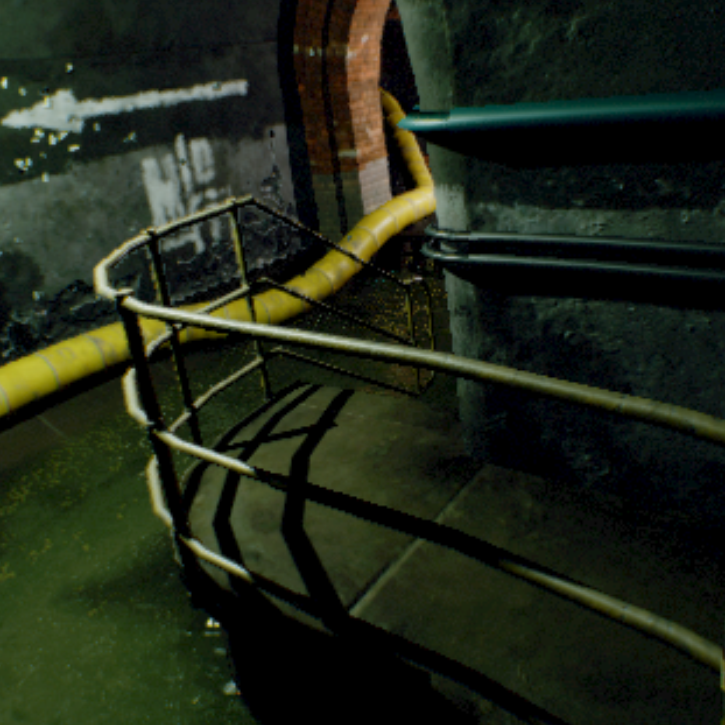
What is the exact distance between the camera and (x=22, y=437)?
20.7 ft

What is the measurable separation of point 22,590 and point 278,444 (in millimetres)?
2123

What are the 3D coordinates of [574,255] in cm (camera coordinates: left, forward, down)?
(-85, 294, -43)

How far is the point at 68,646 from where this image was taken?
14.2ft

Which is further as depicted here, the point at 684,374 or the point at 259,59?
the point at 259,59

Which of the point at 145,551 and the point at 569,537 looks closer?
the point at 569,537

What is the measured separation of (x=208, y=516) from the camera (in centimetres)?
355

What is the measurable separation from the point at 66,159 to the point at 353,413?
13.8 ft

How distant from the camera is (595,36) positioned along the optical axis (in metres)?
2.52

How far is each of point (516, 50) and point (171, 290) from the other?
593 cm

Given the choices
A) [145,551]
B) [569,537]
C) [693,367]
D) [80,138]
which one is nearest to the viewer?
[693,367]

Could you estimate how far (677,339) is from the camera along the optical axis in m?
2.82

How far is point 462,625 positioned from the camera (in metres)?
2.67

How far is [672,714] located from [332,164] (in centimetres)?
803

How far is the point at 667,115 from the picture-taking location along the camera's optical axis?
7.78ft

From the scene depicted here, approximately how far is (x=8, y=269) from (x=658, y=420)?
6364 millimetres

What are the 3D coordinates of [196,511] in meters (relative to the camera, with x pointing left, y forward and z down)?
(0.78, 3.60, 0.70)

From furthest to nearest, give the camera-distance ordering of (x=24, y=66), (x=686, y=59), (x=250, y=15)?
(x=250, y=15), (x=24, y=66), (x=686, y=59)

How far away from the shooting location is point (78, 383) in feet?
22.1

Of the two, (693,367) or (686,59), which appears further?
(693,367)

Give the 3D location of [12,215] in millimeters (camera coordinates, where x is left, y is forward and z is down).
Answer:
(3020, 6480, -1284)

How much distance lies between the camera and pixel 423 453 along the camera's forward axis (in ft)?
12.6

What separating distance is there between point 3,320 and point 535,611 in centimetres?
553
